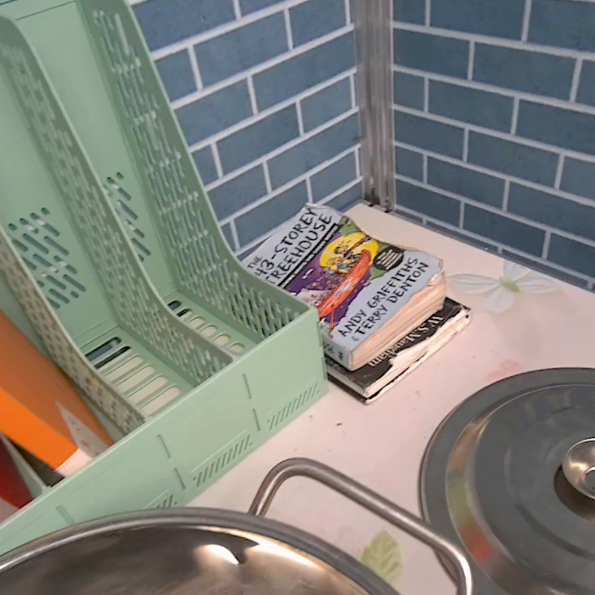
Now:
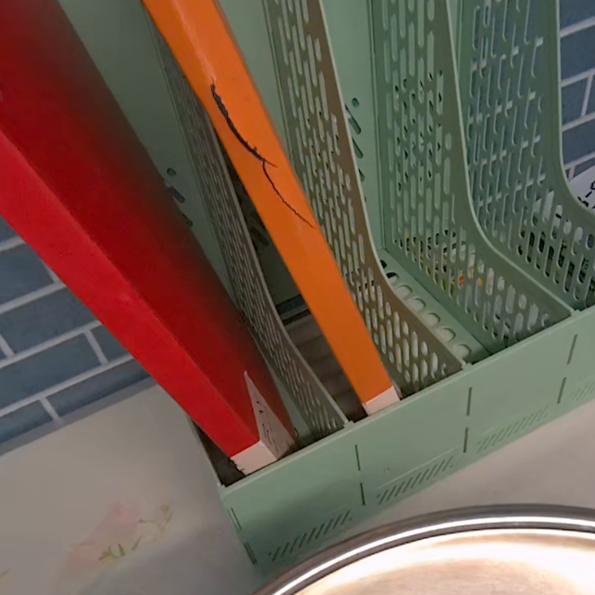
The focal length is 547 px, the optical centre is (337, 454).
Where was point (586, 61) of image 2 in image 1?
[256, 151]
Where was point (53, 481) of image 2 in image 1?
out of view
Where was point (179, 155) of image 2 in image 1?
out of view
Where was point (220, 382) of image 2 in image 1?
out of view
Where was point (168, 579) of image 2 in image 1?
out of view
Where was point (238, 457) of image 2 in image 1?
out of view
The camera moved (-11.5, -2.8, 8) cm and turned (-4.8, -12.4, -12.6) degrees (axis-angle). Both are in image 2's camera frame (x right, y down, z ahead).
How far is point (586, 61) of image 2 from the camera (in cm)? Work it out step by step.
Same point in image 1: (256, 151)
Lens distortion: small, but non-square pixels can throw off triangulation
Depth by eye ≈ 51.5 cm
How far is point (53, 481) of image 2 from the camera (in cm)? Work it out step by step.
Same point in image 1: out of view, so can't triangulate
Depth by eye ≈ 43.8 cm
